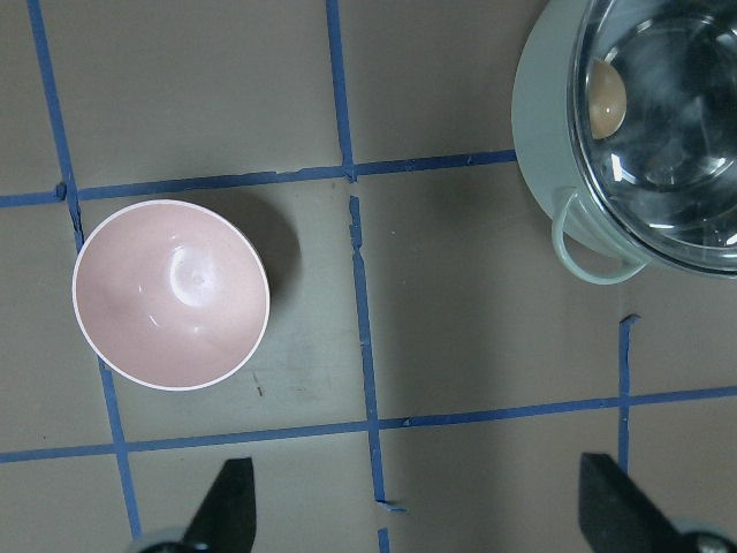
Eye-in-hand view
Input: When you look at this picture and think about how far things are from the camera, which would you say is nearer, point 82,498 or point 55,22? Reply in plain English.
Output: Closer: point 55,22
Input: If I drew a straight line from point 55,22 to point 113,199, how long would it be? Reply in plain English.
Output: Approximately 0.145 meters.
Input: Q: distance between point 44,74 and point 637,361? Reply in plain English.
Output: Approximately 0.574 meters.
Input: Tell me the distance from the viewpoint to point 55,212. Reply in plain English.
Output: The depth is 0.456 meters.
Input: Point 55,212 is how far from point 335,225? Reply in plain English.
Output: roughly 0.240 meters
Input: Please tell me the depth of point 44,74 as seen from the camera. Reply in plain English.
Output: Maybe 0.433 meters.
Input: Please report the distance between the lens and point 113,199. Reply in plain English.
Output: I'd estimate 0.455 meters.
